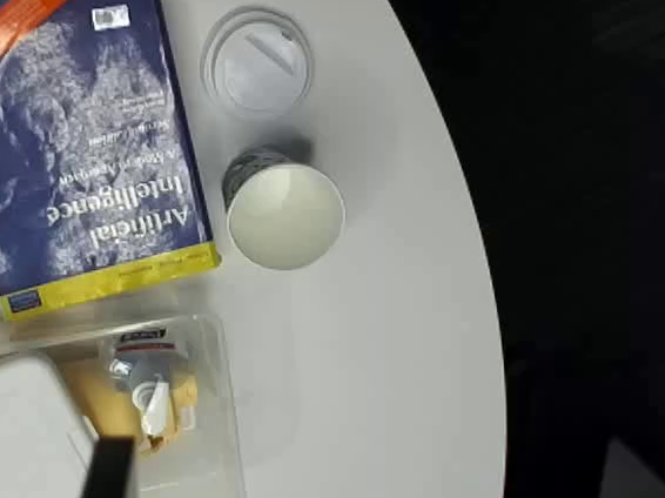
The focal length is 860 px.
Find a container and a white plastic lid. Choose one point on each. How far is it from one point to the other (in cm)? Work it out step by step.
Container: pixel (189, 476), depth ≈ 83.0 cm
White plastic lid: pixel (257, 59), depth ≈ 68.3 cm
Offset across the image ≈ 35.3 cm
Depth offset = 83.0 - 68.3 = 14.7 cm
Distance = √(offset across the image² + depth offset²) = √(35.3² + 14.7²) = 38.2 cm
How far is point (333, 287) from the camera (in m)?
0.805
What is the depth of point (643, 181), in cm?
169.9
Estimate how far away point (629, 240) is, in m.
1.754
